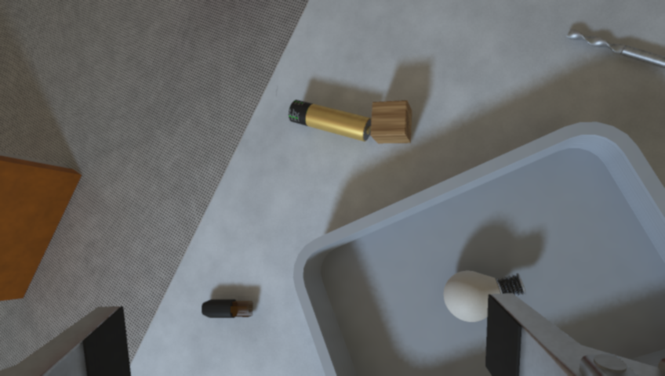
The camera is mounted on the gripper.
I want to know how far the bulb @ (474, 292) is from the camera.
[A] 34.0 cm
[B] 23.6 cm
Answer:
B
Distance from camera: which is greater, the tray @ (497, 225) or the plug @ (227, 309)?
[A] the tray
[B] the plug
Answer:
B
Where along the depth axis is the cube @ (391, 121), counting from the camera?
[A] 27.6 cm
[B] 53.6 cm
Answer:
A
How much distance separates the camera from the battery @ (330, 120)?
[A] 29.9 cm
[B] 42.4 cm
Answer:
A
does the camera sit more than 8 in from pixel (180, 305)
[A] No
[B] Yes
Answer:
B
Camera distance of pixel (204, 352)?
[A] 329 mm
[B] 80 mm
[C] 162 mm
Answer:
A
